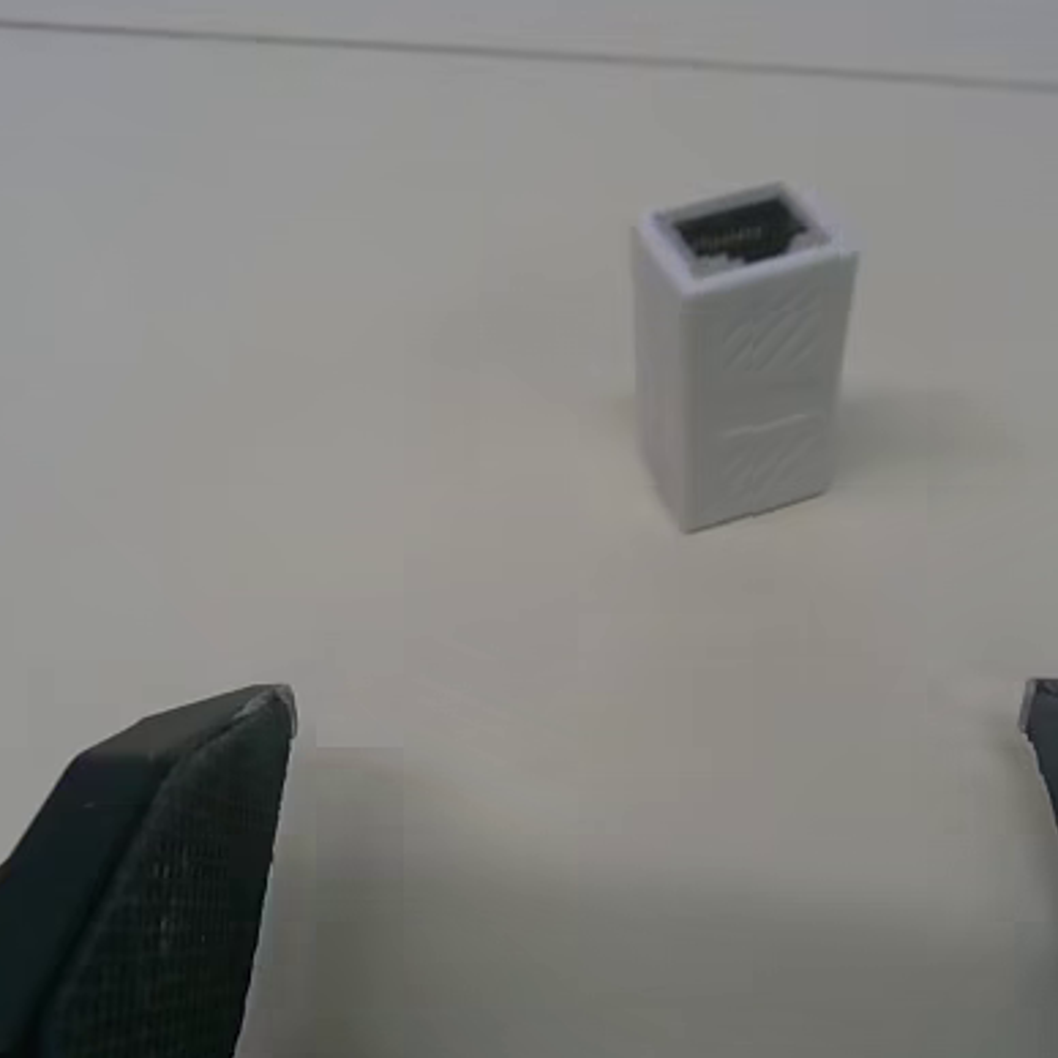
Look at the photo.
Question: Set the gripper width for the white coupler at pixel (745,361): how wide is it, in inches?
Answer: About 0.9 in

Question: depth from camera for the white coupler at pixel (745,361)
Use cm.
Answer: About 10.9 cm

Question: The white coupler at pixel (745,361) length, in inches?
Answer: About 1.4 in

